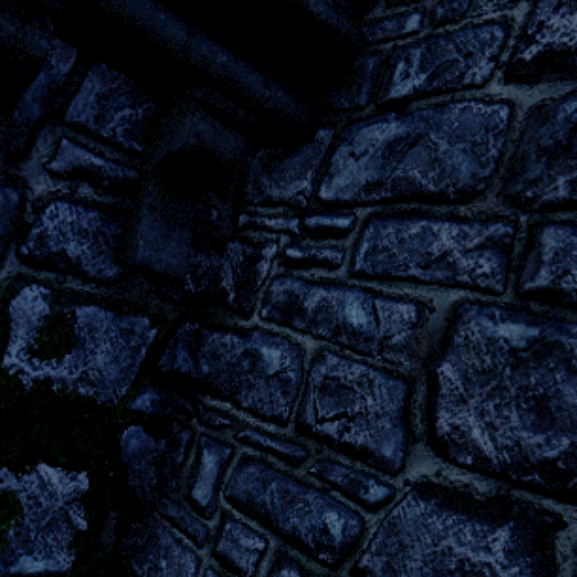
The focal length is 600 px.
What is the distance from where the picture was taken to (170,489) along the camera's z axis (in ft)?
10.6

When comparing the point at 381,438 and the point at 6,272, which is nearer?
the point at 381,438

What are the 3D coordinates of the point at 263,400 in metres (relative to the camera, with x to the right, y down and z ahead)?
(-0.13, 0.56, 2.95)

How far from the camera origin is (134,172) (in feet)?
9.89

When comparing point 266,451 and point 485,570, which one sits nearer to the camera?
point 485,570

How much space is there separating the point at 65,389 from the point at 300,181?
1578 mm

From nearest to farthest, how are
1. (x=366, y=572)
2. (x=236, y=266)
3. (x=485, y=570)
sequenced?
(x=485, y=570) → (x=366, y=572) → (x=236, y=266)

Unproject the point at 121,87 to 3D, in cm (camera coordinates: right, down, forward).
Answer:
(-79, -92, 292)

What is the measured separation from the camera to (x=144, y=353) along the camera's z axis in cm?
318

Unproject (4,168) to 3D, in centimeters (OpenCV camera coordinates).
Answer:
(-124, -52, 257)

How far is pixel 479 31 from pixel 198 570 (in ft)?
8.87

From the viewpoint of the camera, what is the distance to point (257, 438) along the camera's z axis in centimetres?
290

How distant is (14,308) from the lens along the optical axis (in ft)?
8.72

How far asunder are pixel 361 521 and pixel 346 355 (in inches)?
27.8

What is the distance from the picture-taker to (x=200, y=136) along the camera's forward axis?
282 cm

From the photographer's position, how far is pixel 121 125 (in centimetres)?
294

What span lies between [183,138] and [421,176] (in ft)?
3.37

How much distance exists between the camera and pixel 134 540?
3.30m

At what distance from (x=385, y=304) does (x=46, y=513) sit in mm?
2002

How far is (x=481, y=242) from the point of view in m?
2.44

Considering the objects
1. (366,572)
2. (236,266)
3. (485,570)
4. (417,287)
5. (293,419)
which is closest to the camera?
(485,570)

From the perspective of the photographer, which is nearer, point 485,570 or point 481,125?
point 485,570

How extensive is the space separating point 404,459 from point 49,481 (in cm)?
179
